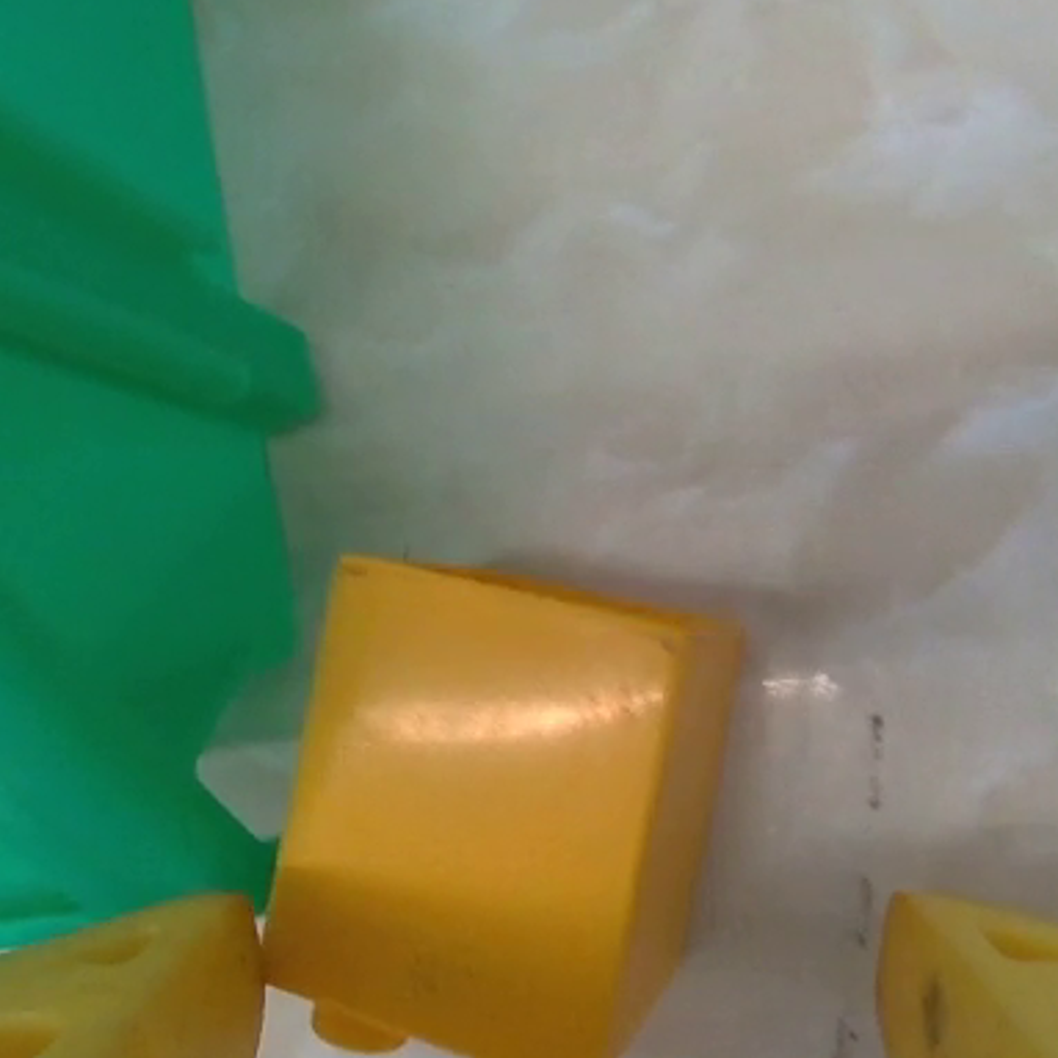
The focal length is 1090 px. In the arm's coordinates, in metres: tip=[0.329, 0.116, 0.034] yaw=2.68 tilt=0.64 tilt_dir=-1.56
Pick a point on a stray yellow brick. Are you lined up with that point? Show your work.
Stray yellow brick: pixel (495, 830)
Going straight down, the gripper lands at: (571, 947)
Offset right in the image ≈ -0.004 m
Offset up in the image ≈ 0.010 m
Image right, in the arm's axes = (cos(yaw), sin(yaw)) = (cos(2.68), sin(2.68)) = (-0.895, 0.445)
Image up, in the arm's axes = (-sin(yaw), cos(yaw)) = (-0.445, -0.895)
Move = offset right × image right + offset up × image up = -0.004 × (-0.895, 0.445) + 0.010 × (-0.445, -0.895) = (-0.001, -0.011) m
Target = tip + move = (0.329, 0.116) + (-0.001, -0.011) = (0.328, 0.105) m
Length of the move = √((-0.001)² + (-0.011)²) = 0.011 m
Lined up (within 0.02 m)? 0.011 < 0.02, so yes
